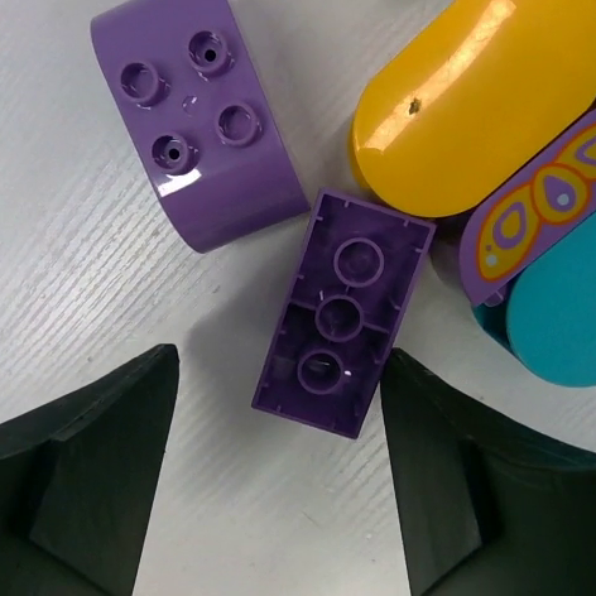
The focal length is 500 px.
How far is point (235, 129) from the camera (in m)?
0.108
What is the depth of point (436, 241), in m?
0.135
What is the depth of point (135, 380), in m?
0.112
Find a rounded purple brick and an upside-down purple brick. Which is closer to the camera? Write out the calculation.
Rounded purple brick: pixel (198, 116), depth ≈ 10.7 cm
Upside-down purple brick: pixel (344, 312), depth ≈ 13.5 cm
Depths: 10.7 < 13.5
Answer: rounded purple brick
